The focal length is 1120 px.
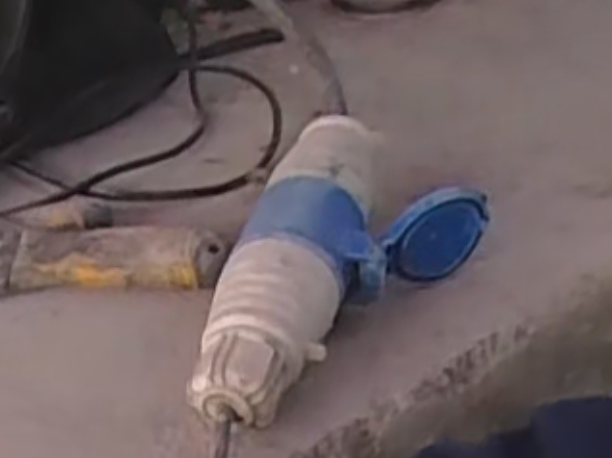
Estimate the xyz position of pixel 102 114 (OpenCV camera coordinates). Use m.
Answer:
(-0.139, -0.078, 0.754)

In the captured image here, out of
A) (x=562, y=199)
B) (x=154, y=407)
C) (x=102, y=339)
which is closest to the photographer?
(x=154, y=407)

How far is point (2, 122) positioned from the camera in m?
0.617

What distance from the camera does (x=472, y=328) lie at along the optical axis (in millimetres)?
471

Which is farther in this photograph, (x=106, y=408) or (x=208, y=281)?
(x=208, y=281)

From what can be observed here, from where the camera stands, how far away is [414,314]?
0.484 m

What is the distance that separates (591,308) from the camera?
0.494 metres

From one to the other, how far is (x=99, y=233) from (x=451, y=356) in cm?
18.1

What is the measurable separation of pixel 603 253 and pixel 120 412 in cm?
22.8

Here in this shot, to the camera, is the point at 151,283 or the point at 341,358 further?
the point at 151,283

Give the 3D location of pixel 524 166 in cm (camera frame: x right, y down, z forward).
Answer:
(11.4, -3.3, 59.2)

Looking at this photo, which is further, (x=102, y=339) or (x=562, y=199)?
(x=562, y=199)

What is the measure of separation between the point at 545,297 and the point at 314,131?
132 mm

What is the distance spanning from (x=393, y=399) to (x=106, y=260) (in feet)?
0.522

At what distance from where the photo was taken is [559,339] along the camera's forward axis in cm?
47.7

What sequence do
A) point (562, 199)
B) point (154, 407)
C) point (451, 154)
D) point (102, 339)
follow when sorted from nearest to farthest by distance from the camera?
1. point (154, 407)
2. point (102, 339)
3. point (562, 199)
4. point (451, 154)

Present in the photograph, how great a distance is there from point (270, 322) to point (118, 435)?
0.077 m

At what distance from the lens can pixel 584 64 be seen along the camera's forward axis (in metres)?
0.828

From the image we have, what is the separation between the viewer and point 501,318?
0.475 meters

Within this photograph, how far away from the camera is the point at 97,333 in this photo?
491 mm

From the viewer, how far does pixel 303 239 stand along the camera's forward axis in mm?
452

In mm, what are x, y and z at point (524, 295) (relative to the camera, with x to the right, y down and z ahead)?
(94, 28, 487)

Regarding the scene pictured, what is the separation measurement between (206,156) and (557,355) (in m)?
0.259
